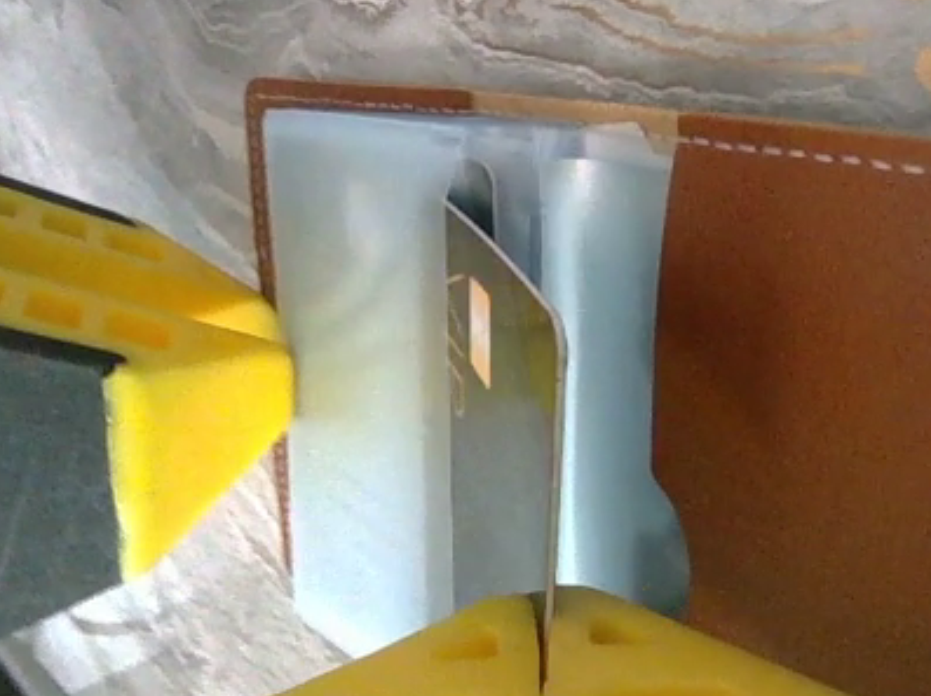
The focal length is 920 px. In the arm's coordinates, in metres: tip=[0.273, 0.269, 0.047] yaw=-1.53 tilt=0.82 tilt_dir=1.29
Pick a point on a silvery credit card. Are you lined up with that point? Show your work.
Silvery credit card: at (507, 411)
Where the gripper would land if lowered straight down: (700, 546)
Error right in the picture ≈ -0.020 m
Error up in the picture ≈ 0.016 m
Picture right, in the arm's axes = (cos(yaw), sin(yaw)) = (cos(-1.53), sin(-1.53)) = (0.041, -0.999)
Picture up, in the arm's axes = (-sin(yaw), cos(yaw)) = (0.999, 0.041)
Move = error right × picture right + error up × picture up = -0.020 × (0.041, -0.999) + 0.016 × (0.999, 0.041) = (0.015, 0.021) m
Goal = tip + move = (0.273, 0.269) + (0.015, 0.021) = (0.288, 0.290) m
Distance to move = √(0.015² + 0.021²) = 0.026 m
Lined up (within 0.02 m)? 0.026 ≥ 0.02, so no
